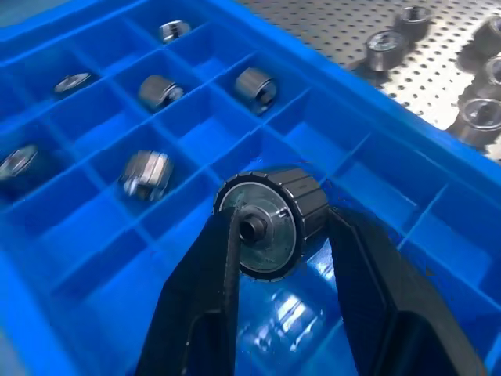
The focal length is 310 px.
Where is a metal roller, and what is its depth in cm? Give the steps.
Location: (282, 204)
Edge pixels: (255, 171), (296, 262)
Span in the image = √((296 − 255)² + (262 − 171)²) = 100 px
Real span ≈ 3.0 cm
Depth = focal length × real span / span in the image = 310 × 3.0 / 100 = 9.3 cm
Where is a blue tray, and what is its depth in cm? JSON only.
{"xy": [75, 291], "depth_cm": 16.2}
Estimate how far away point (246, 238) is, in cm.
9.6
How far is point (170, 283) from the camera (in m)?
0.064
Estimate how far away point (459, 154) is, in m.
0.173
